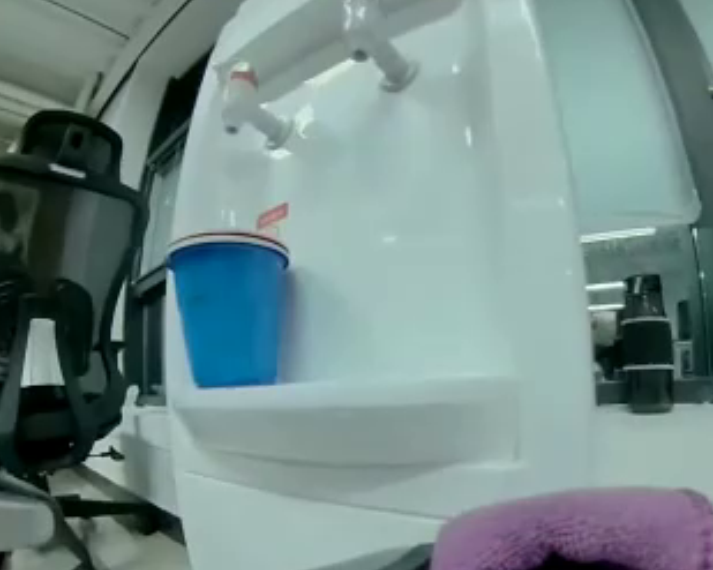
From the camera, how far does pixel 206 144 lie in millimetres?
312

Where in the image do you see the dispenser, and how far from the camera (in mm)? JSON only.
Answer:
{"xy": [379, 231], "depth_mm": 195}

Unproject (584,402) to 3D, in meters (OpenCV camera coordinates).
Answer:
(0.073, 0.037, 0.093)

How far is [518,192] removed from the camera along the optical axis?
12.6 cm

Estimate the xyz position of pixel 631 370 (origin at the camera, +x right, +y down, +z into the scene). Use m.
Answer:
(0.433, 0.121, 0.433)

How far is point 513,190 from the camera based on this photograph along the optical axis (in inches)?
5.00

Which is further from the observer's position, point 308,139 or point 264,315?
point 308,139

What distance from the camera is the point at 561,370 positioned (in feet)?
0.325

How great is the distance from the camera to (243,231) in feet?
0.624

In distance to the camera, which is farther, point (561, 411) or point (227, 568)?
point (227, 568)

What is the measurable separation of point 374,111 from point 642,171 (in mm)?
743

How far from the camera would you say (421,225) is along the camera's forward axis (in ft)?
0.584

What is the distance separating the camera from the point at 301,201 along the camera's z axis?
0.801 ft

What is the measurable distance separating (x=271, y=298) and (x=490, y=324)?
12.4 cm

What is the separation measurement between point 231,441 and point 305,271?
108 millimetres

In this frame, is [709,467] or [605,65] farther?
[605,65]

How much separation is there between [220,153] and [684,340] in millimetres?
831

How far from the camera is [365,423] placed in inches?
4.86
